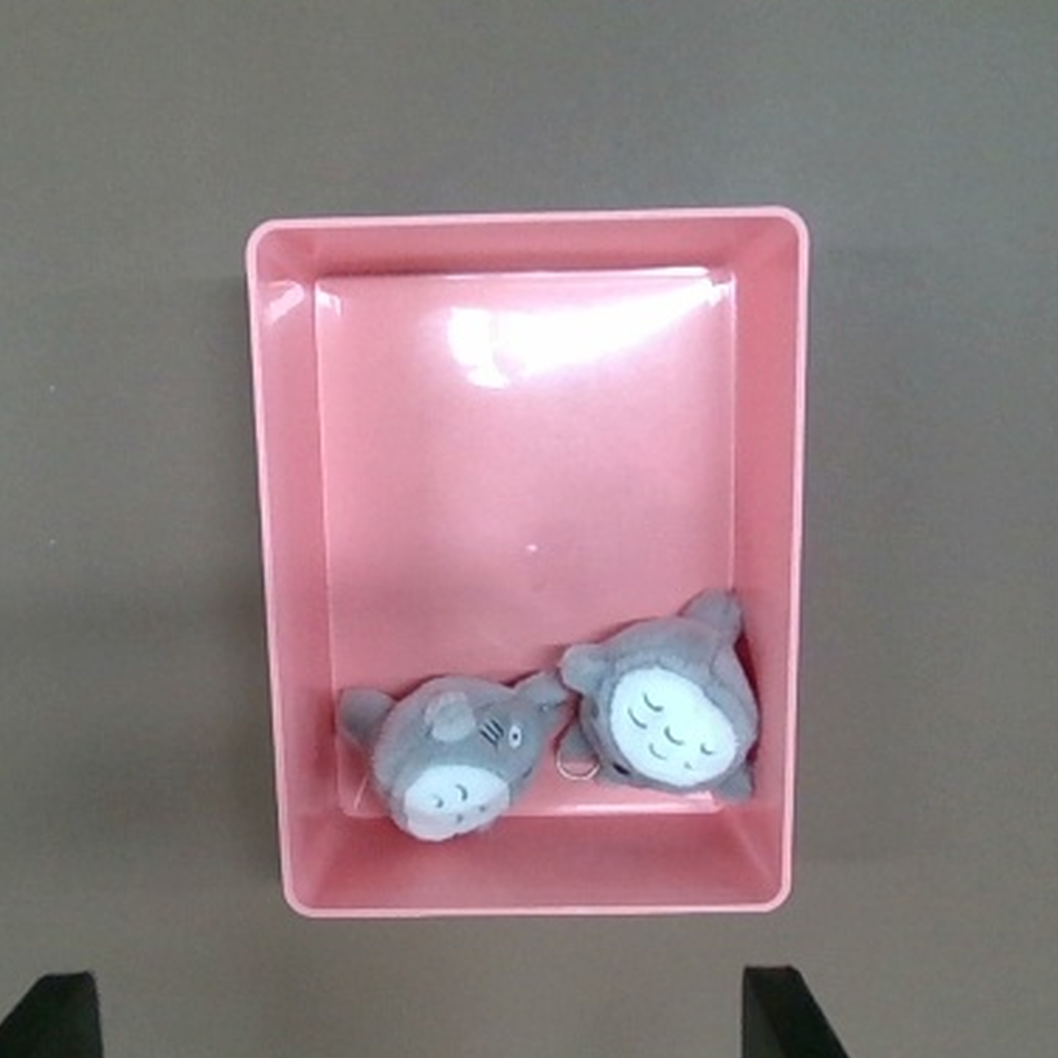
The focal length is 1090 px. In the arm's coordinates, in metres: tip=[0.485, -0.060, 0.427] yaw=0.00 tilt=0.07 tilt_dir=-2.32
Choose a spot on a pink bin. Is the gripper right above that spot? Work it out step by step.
Pink bin: pixel (516, 476)
Going straight down, the gripper lands at: (501, 571)
Error right in the picture ≈ 0.009 m
Error up in the picture ≈ 0.050 m
Picture right, in the arm's axes = (cos(yaw), sin(yaw)) = (cos(0.00), sin(0.00)) = (1.000, 0.000)
Picture up, in the arm's axes = (-sin(yaw), cos(yaw)) = (0.000, 1.000)
Move = error right × picture right + error up × picture up = 0.009 × (1.000, 0.000) + 0.050 × (0.000, 1.000) = (0.009, 0.050) m
Goal = tip + move = (0.485, -0.060) + (0.009, 0.050) = (0.494, -0.010) m
Distance to move = √(0.009² + 0.050²) = 0.051 m
Lined up (within 0.02 m)? 0.051 ≥ 0.02, so no
